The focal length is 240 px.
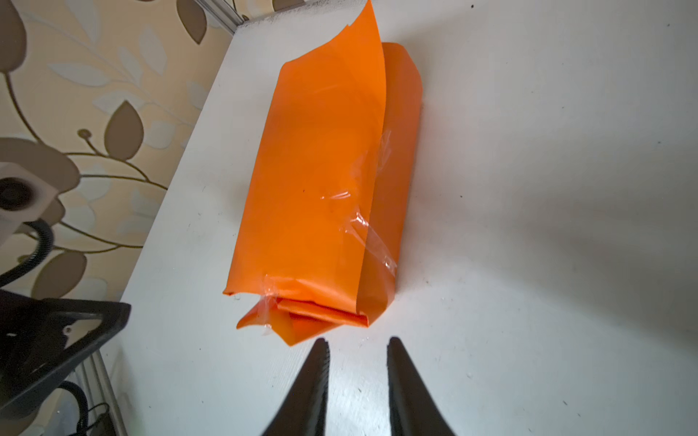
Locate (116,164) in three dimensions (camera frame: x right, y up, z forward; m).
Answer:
(-0.494, 0.093, 0.500)

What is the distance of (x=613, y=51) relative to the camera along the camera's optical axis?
0.180 meters

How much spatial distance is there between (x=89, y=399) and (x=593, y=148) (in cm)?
77.5

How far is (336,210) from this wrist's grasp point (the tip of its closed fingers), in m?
0.102

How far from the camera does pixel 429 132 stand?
23.9 centimetres

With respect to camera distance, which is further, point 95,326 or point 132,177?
point 132,177

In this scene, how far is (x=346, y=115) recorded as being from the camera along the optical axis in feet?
0.652

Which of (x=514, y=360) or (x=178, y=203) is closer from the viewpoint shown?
(x=514, y=360)

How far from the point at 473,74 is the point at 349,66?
119mm

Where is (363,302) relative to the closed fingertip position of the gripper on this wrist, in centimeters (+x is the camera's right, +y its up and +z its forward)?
(0.5, -0.8, 7.3)

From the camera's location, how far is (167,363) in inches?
14.24

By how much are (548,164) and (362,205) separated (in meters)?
0.141

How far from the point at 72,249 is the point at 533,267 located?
0.752m

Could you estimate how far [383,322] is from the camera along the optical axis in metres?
0.213

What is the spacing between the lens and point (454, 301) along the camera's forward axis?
19.0 centimetres

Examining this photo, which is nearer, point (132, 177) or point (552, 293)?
point (552, 293)

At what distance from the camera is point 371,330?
0.217 m

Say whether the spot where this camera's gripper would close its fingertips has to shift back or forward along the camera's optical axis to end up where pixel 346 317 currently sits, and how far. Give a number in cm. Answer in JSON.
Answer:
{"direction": "forward", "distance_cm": 7.8}

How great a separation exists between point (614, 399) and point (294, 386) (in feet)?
0.604

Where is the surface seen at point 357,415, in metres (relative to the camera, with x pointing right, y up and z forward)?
(0.000, -0.160, 0.205)

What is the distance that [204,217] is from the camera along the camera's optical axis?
16.24 inches

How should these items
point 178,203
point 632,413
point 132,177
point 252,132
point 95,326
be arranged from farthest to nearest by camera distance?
1. point 132,177
2. point 178,203
3. point 252,132
4. point 95,326
5. point 632,413

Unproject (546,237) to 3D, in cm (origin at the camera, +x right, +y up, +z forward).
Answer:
(13.3, -1.6, 17.1)

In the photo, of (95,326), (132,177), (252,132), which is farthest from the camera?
(132,177)

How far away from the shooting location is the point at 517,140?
0.197m

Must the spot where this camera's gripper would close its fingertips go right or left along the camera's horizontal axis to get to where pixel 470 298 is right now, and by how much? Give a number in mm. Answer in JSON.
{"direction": "right", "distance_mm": 87}

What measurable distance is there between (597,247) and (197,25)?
2.515 ft
